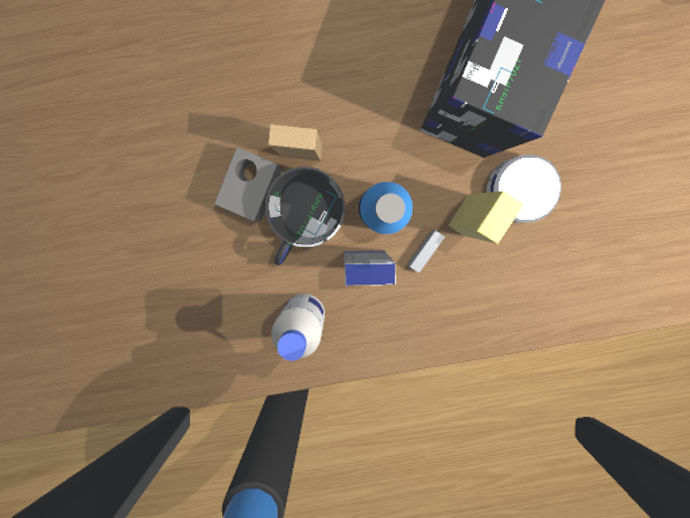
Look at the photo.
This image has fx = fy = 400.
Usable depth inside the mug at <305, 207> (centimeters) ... 6.8
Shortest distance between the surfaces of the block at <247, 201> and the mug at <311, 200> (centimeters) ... 0.8
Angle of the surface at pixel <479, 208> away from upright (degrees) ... 0
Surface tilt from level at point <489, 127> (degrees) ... 90
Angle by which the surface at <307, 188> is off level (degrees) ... 0
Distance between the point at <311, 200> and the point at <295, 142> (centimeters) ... 11.6
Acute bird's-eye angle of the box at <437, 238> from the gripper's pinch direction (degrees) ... 57
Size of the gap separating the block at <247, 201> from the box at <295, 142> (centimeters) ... 1.3
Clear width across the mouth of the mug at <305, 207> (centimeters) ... 8.7
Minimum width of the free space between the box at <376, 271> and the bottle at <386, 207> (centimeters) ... 2.8
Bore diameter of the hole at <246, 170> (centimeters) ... 2.6
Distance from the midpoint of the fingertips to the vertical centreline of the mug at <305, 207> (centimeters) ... 8.2
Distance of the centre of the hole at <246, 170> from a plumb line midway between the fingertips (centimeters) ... 16.7
